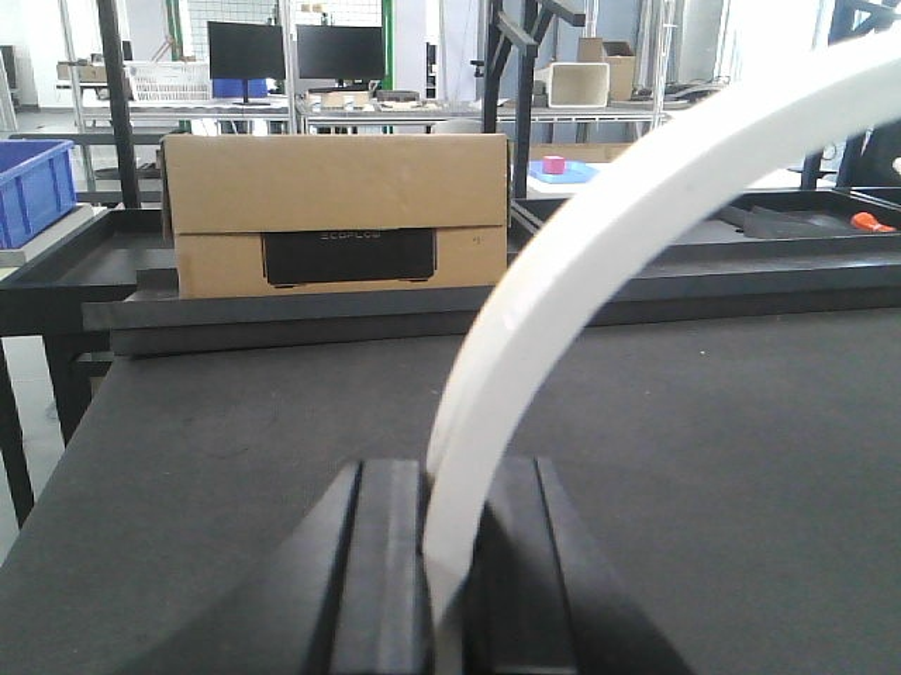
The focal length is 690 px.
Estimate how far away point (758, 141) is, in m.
0.076
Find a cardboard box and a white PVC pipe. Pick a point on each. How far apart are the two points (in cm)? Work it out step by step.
Cardboard box: pixel (331, 211), depth ≈ 93.0 cm
White PVC pipe: pixel (524, 281), depth ≈ 8.5 cm
Difference across the image ≈ 19.6 cm
Depth difference = 93.0 - 8.5 = 84.5 cm
Distance = sqrt(difference across the image^2 + depth difference^2) = sqrt(19.6^2 + 84.5^2) = 86.7 cm
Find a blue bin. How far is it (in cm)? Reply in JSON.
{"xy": [31, 190], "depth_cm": 145.3}
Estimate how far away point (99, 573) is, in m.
0.558
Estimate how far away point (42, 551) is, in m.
0.582
